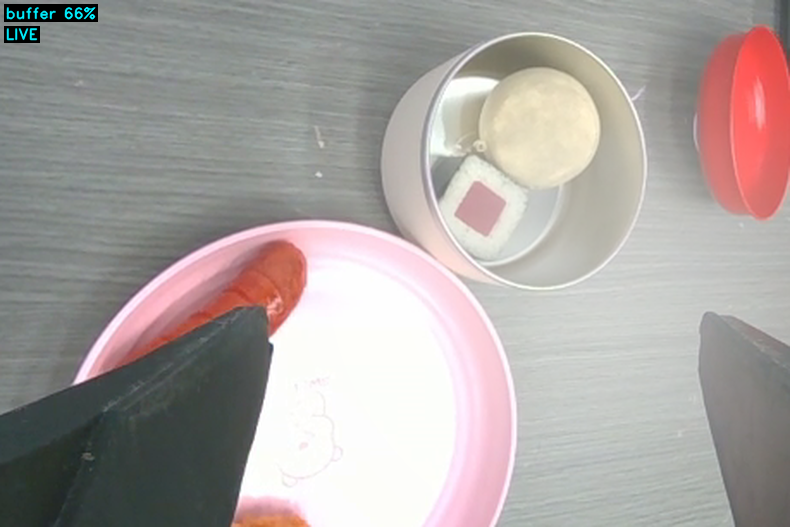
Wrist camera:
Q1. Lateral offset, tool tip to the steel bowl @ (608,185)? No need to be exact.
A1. 0.06 m right

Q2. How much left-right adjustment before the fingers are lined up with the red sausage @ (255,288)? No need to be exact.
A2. 0.10 m left

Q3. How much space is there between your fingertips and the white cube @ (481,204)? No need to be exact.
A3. 0.21 m

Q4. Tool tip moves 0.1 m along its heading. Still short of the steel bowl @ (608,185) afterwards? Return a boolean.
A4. true

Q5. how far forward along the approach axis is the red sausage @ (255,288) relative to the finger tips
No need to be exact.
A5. 0.10 m

